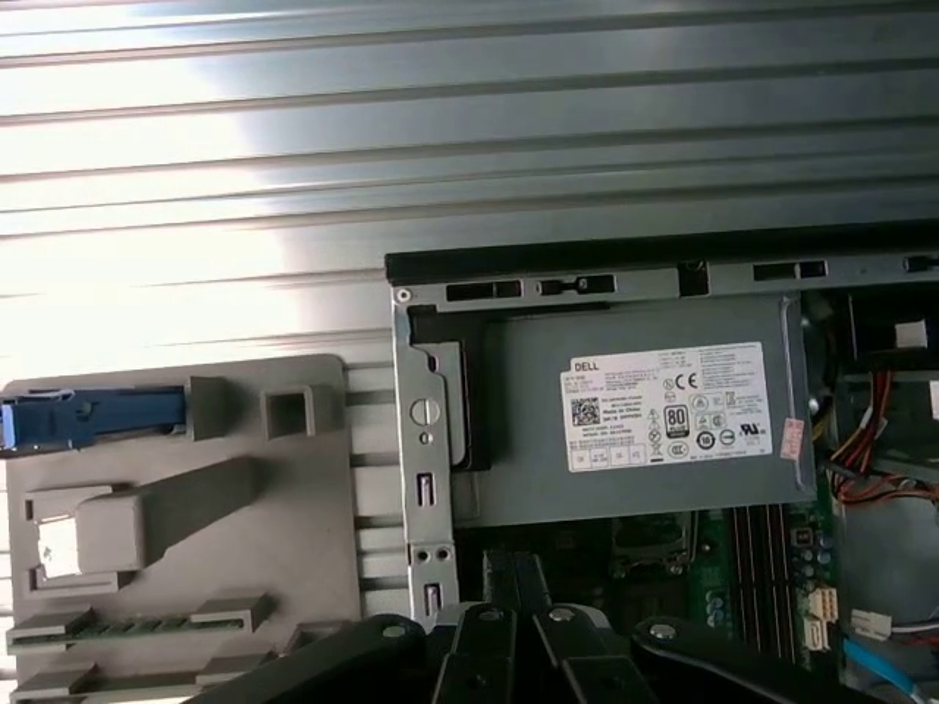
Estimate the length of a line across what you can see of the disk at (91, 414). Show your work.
Real span ≈ 2.5 cm
Edges: (90, 388), (94, 444)
Span in the image = √((94 − 90)² + (444 − 388)²) = 56 px
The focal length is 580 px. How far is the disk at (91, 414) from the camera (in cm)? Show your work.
Depth = focal length × real span / span in the image = 580 × 2.5 / 56 = 25.9 cm
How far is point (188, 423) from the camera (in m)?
0.330
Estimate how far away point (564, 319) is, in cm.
21.7
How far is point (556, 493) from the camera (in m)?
0.215
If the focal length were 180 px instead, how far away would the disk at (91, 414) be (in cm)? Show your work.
Depth = focal length × real span / span in the image = 180 × 2.5 / 56 = 8.0 cm
